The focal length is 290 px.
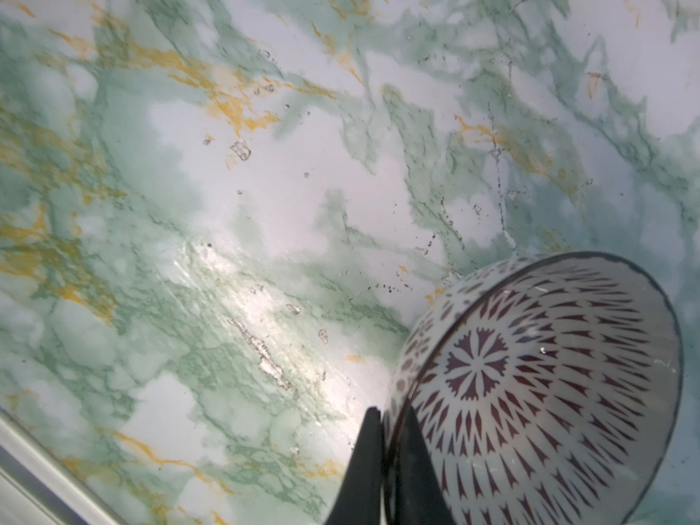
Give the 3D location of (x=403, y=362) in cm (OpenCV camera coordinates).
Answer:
(1.6, 2.7, 8.4)

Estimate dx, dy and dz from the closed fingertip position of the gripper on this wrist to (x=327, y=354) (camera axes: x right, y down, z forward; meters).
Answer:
(-0.021, -0.004, 0.059)

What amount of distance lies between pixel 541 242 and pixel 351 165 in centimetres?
11.0

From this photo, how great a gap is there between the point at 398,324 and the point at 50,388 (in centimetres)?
16.8

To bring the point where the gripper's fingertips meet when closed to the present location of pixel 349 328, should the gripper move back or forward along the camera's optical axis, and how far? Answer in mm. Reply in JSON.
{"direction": "forward", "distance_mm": 58}

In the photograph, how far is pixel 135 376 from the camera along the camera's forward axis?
15.4cm

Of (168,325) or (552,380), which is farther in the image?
(168,325)

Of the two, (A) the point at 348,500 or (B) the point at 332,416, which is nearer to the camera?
(A) the point at 348,500

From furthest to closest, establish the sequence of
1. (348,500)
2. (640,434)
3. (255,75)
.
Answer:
(255,75), (640,434), (348,500)

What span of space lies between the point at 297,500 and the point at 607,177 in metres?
0.236

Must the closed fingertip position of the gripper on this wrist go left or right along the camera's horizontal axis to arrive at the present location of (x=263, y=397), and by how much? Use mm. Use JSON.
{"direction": "left", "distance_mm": 54}

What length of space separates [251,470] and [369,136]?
17.1 cm

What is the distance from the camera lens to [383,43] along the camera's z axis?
14.0cm

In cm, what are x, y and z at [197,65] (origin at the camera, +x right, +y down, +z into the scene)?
(-6.9, -8.4, 14.0)

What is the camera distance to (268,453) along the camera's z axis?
15.9 centimetres

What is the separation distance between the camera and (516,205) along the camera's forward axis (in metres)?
0.149

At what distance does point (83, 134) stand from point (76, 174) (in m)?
0.017

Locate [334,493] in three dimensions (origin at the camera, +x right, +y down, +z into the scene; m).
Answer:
(-0.008, 0.117, 0.163)

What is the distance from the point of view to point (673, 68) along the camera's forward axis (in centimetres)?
14.3

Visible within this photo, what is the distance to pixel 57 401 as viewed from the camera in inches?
6.07

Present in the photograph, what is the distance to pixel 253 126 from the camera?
5.61 inches

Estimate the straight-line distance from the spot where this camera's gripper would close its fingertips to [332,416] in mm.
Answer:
71

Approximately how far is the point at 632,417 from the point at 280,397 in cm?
15.5

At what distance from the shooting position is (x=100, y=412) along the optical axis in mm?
155

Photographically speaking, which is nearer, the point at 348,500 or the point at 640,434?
the point at 348,500

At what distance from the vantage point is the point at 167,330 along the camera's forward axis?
15.2 cm

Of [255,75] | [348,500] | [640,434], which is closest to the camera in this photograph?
[348,500]
